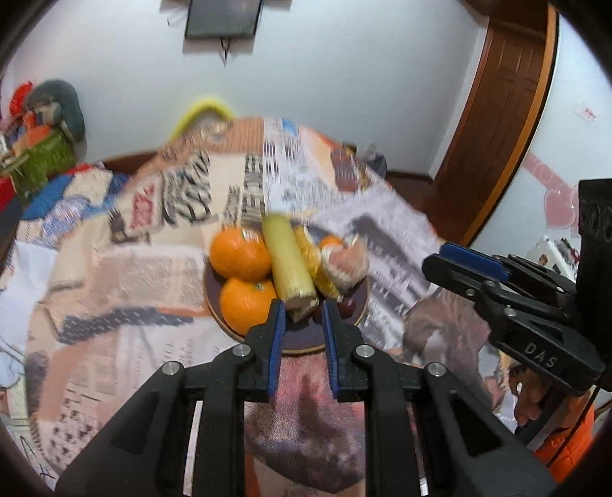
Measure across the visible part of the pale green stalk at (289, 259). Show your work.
Actual size ≈ 2.9 cm
Edges: (272, 267), (301, 255)
Size in pixels = √((301 − 272)² + (267 − 255)²) = 31 px
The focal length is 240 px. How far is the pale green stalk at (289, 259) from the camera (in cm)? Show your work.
Distance from the camera = focal length × actual size / size in pixels = 240 × 2.9 / 31 = 22.5 cm
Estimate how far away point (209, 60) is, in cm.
93.4
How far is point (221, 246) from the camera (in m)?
0.229
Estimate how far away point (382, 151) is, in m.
1.829
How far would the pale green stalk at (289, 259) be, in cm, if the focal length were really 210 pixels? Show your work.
Distance from the camera = focal length × actual size / size in pixels = 210 × 2.9 / 31 = 19.6 cm
